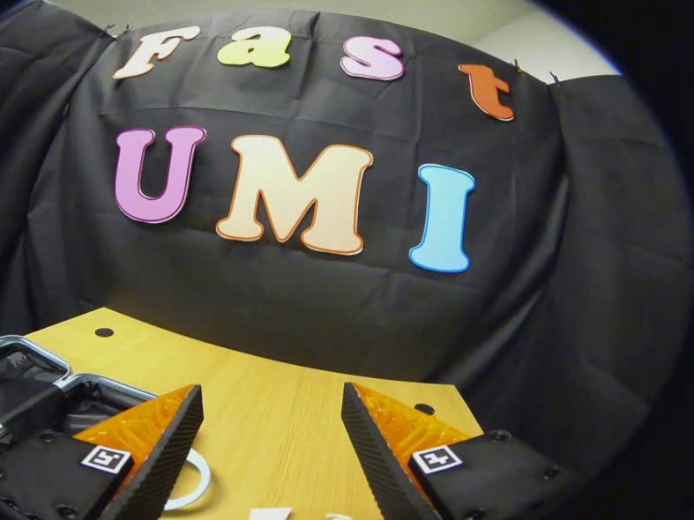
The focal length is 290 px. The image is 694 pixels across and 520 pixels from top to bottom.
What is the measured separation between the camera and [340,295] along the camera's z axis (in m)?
0.70

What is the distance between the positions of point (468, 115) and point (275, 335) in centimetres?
93.5

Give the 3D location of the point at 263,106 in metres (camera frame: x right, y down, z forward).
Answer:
(-0.200, -0.487, 0.644)

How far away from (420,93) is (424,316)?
73.2 centimetres

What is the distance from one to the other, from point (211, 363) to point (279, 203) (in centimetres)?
48.2

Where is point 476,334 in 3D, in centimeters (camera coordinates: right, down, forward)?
(40.2, 23.9, 75.5)

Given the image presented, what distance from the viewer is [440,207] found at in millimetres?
713

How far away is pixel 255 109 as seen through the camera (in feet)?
2.10

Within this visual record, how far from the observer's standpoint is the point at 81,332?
18.35 inches

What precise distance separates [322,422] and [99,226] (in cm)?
86.3

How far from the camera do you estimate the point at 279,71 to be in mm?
641

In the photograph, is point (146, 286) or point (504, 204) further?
point (504, 204)

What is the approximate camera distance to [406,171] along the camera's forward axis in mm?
711

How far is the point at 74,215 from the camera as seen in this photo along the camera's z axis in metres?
0.57

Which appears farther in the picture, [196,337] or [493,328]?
[493,328]

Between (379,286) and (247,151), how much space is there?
521mm

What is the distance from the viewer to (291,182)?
2.221 feet

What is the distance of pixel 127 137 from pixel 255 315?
732 millimetres

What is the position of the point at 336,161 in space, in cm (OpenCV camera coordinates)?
(-1.6, -28.9, 69.3)

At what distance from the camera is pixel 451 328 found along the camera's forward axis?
73.8 centimetres
